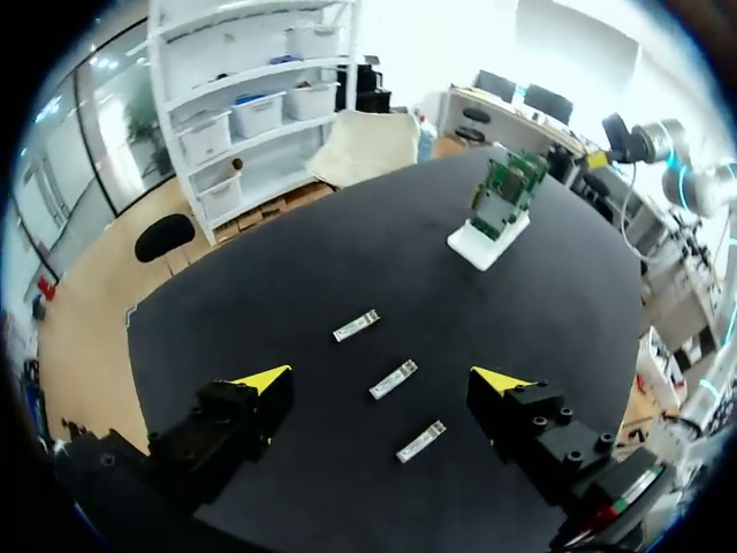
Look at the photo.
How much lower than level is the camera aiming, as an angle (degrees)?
53 deg.

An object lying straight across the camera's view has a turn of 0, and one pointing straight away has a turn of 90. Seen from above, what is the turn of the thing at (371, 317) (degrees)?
35 deg.

